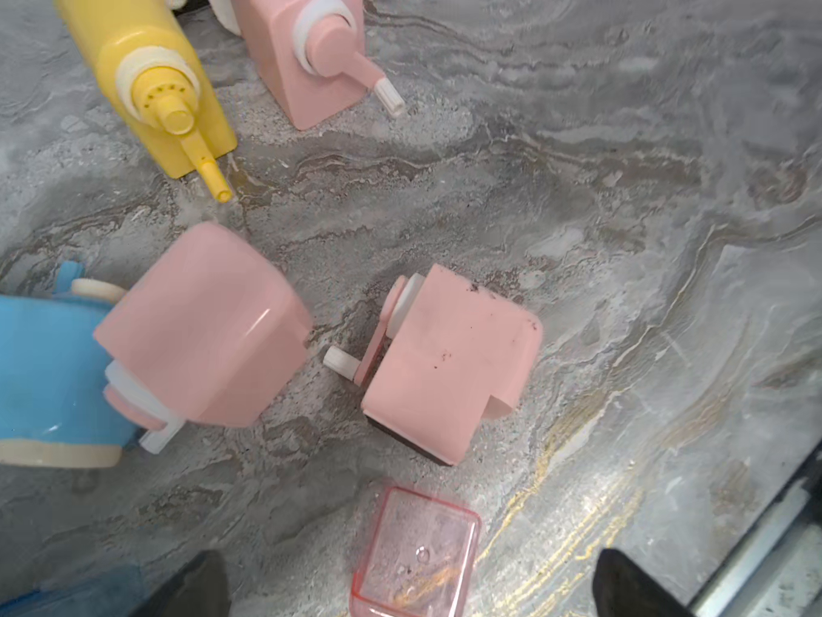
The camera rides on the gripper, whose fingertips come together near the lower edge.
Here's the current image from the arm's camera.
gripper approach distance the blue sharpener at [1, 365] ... 3.2 in
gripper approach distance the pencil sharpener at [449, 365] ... 3.7 in
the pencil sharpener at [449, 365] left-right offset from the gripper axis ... 0.6 in to the right
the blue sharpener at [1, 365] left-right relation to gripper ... Left
